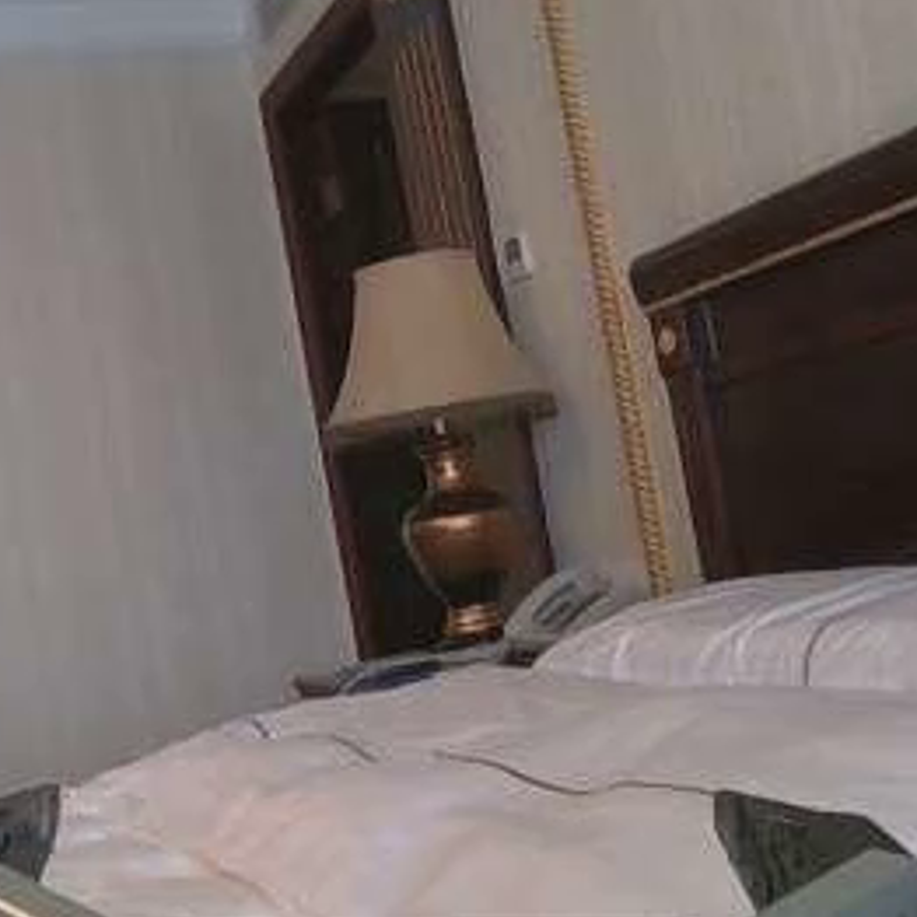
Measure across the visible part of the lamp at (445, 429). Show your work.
Physical size ≈ 60.0 cm
Edges: (359, 270), (513, 553)
Apparent size = √((513 − 359)² + (553 − 270)²) = 322 px
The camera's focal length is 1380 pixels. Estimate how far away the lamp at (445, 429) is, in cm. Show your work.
Depth = focal length × physical size ÷ apparent size = 1380 × 60.0 ÷ 322 = 257.1 cm
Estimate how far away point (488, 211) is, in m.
2.759
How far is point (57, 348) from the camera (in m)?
3.668
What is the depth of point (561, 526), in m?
2.659
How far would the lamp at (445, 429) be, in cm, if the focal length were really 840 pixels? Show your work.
Depth = focal length × physical size ÷ apparent size = 840 × 60.0 ÷ 322 = 156.5 cm
